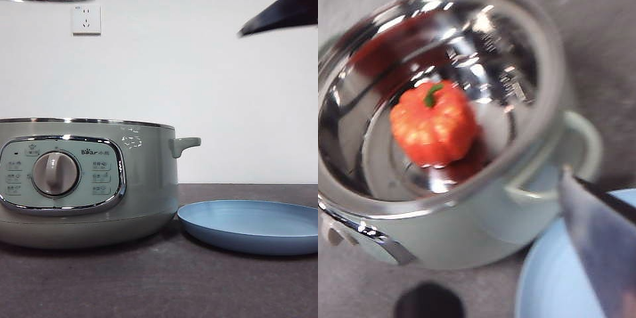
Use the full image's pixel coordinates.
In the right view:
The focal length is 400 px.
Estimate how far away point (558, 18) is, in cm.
49.2
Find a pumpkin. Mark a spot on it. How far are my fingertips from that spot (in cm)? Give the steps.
Where the fingertips would meet: pixel (422, 180), depth ≈ 13.4 cm
Pumpkin: pixel (434, 124), depth ≈ 34.8 cm
Ahead = object depth - fingertip depth = 34.8 - 13.4 = 21.4 cm
Right of the fingertips ≈ 1.0 cm
Down from the fingertips ≈ -0.7 cm
Distance = √(ahead² + right² + down²) = √(21.4² + 1.0² + (-0.7)²) = 21.4 cm
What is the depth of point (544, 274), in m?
0.328
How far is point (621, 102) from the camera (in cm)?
39.8
